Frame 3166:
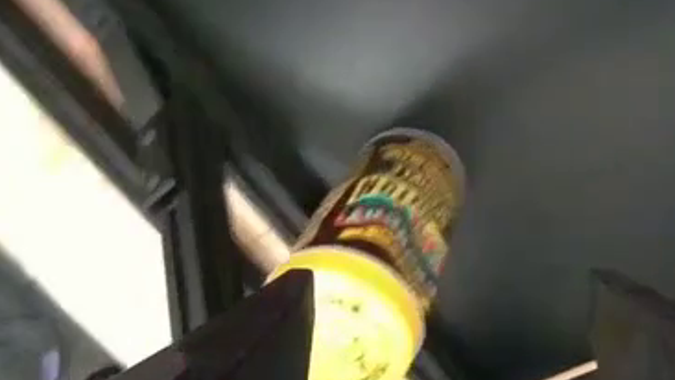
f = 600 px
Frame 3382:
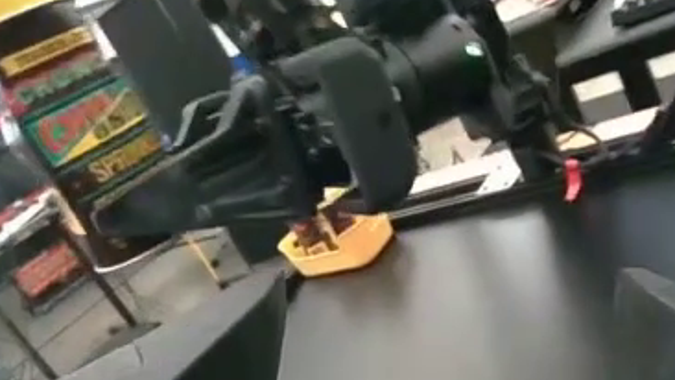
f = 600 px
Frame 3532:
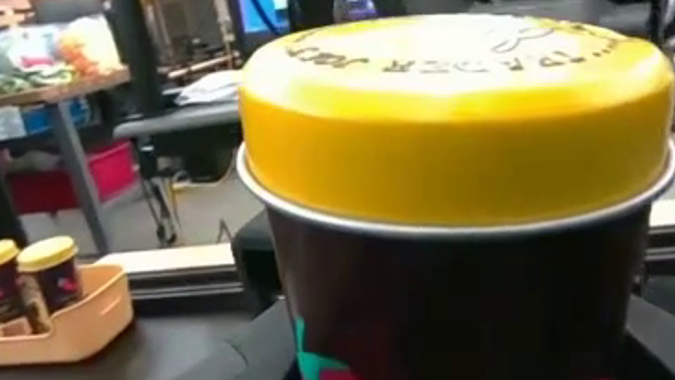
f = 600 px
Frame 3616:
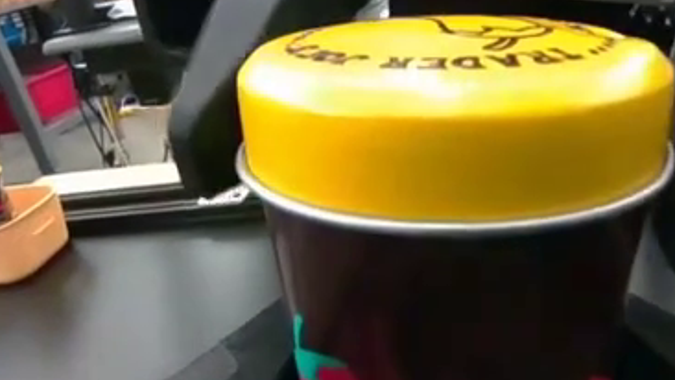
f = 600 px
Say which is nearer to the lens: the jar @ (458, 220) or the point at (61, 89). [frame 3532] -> The jar @ (458, 220) is nearer.
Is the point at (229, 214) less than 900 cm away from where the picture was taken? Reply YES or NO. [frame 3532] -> YES
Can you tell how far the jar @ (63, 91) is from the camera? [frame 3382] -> About 22.3 cm from the camera.
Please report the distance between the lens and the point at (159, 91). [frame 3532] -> Somewhere near 110.9 cm.
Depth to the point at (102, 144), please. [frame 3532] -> 329.8 cm from the camera.
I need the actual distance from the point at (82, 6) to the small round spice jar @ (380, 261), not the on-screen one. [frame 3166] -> Roughly 16.3 cm.
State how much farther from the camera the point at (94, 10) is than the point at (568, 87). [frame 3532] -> About 348.1 cm further away.
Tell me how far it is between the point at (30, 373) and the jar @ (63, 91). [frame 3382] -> ~367.9 cm
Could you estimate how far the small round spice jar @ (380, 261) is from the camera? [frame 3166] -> That's 17.1 cm.
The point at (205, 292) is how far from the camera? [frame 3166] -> About 20.3 cm from the camera.
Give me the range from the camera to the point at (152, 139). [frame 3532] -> Estimated at 105.1 cm.
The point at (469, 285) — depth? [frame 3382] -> I'd estimate 61.6 cm.
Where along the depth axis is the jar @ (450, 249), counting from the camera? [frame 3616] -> I'd estimate 5.5 cm.
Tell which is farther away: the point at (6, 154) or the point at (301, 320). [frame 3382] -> Probably the point at (6, 154).
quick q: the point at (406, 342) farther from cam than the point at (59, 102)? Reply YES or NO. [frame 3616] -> NO
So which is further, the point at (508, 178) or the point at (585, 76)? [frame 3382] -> The point at (585, 76).
